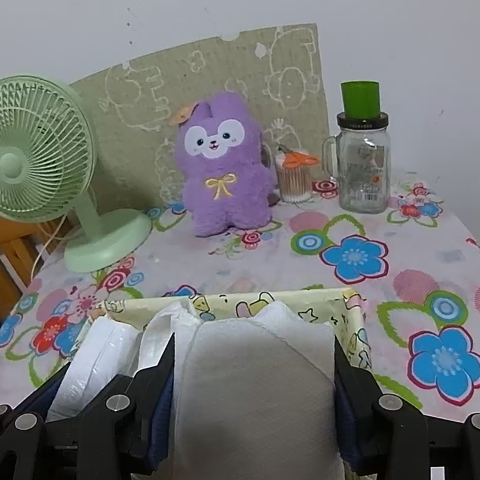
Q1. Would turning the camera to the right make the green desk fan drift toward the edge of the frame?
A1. Yes.

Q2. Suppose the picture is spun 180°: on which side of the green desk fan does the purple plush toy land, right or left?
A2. Left.

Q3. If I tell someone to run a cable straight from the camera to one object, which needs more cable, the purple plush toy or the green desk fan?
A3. The purple plush toy.

